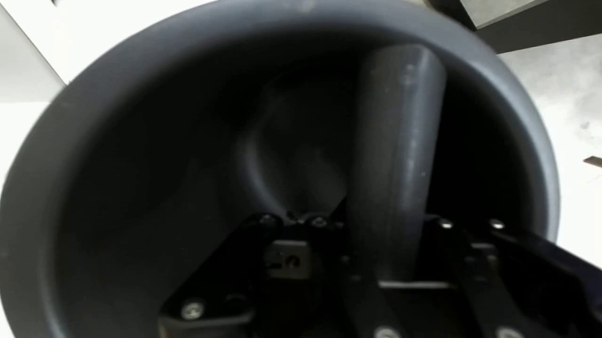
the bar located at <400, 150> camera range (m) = 0.107
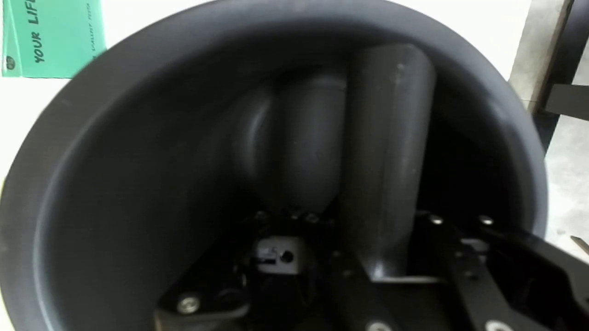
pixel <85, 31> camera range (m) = 0.418
